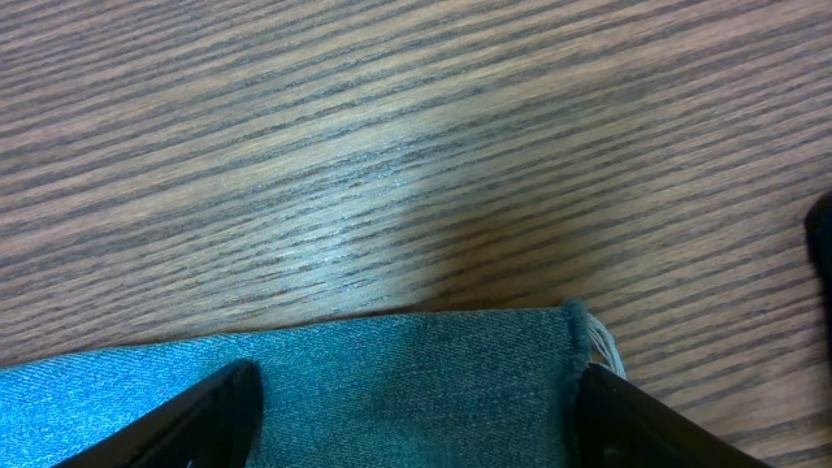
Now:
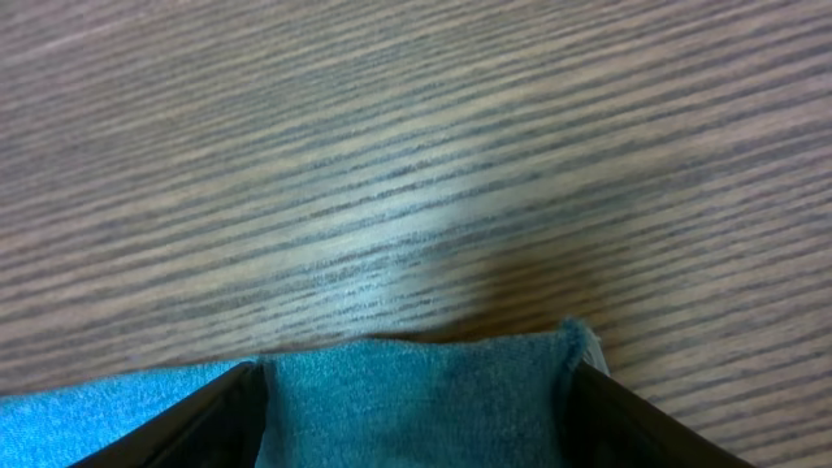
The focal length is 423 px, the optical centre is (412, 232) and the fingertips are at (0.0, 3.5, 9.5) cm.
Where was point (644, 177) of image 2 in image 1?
[588, 90]
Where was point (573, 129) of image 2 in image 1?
[518, 41]
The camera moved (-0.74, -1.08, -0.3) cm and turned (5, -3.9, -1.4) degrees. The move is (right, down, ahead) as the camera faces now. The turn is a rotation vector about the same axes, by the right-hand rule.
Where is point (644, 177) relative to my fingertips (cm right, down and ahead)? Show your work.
In image 1: (588, 90)
Lens distortion: small
Without the rotation = (588, 90) rotated by (-5, 3.9, 1.4) degrees = (621, 131)
Parallax in y = 131 - 177 = -46 px
Pixels from centre = 131 - 232 = -101 px
Depth = (focal length · move down - pixels from centre · move ahead) / parallax = (423 · (-1.08) - (-101) · (-0.3)) / (-46) = (-456.84 - 30.3) / (-46) = -487.14 / (-46) = 10.6 cm
Right of the camera = (x - centre x) · depth / focal length = (644 - 412) · 10.6 / 423 = 5.8 cm
Down from the camera = (y - centre y) · depth / focal length = (177 - 232) · 10.6 / 423 = -1.4 cm
From the fingertips = (right, down, depth) - fingertips = (5.8, -1.4, 10.6) - (0.0, 3.5, 9.5) = (5.8, -4.9, 1.1) cm
If I closed now, would that point be between the fingertips? no
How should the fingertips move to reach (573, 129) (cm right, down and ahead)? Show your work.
In image 1: (518, 41)
Lens distortion: small
Without the rotation = (518, 41) rotated by (-5, 3.9, 1.4) degrees = (549, 84)
Parallax in y = 84 - 129 = -45 px
Pixels from centre = 84 - 232 = -148 px
Depth = (focal length · move down - pixels from centre · move ahead) / parallax = (423 · (-1.08) - (-148) · (-0.3)) / (-45) = (-456.84 - 44.4) / (-45) = -501.24 / (-45) = 11.1 cm
Right of the camera = (x - centre x) · depth / focal length = (573 - 412) · 11.1 / 423 = 4.2 cm
Down from the camera = (y - centre y) · depth / focal length = (129 - 232) · 11.1 / 423 = -2.7 cm
From the fingertips = (right, down, depth) - fingertips = (4.2, -2.7, 11.1) - (0.0, 3.5, 9.5) = (4.2, -6.2, 1.6) cm
If I closed now, would that point be between the fingertips? no
